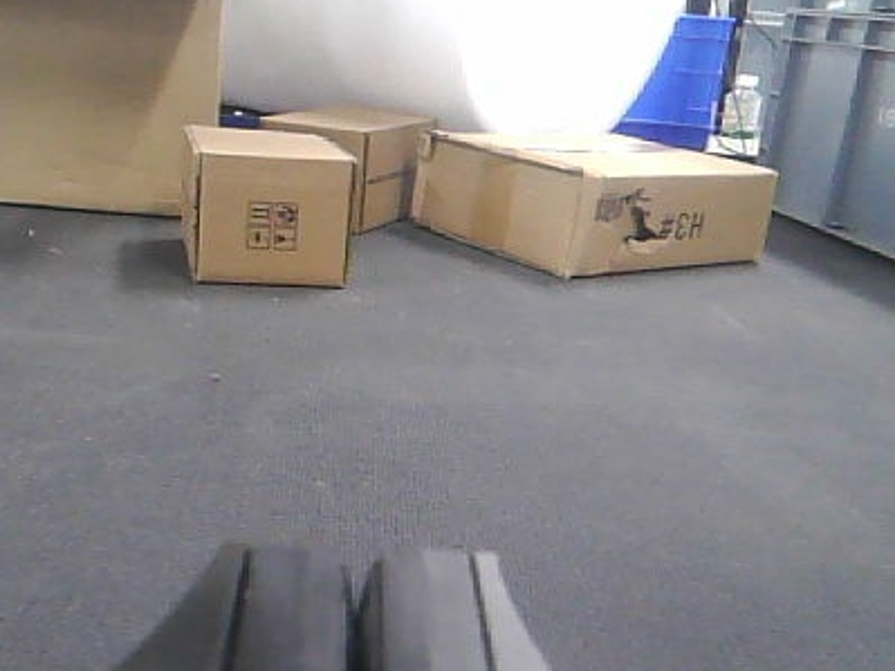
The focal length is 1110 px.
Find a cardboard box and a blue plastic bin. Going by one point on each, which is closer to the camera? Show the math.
Cardboard box: at (611, 203), depth ≈ 90.5 cm
Blue plastic bin: at (676, 111), depth ≈ 149.3 cm
Depths: 90.5 < 149.3
Closer to the camera: cardboard box
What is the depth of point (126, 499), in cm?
46.8
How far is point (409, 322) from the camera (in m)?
0.758
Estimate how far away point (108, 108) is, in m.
0.955
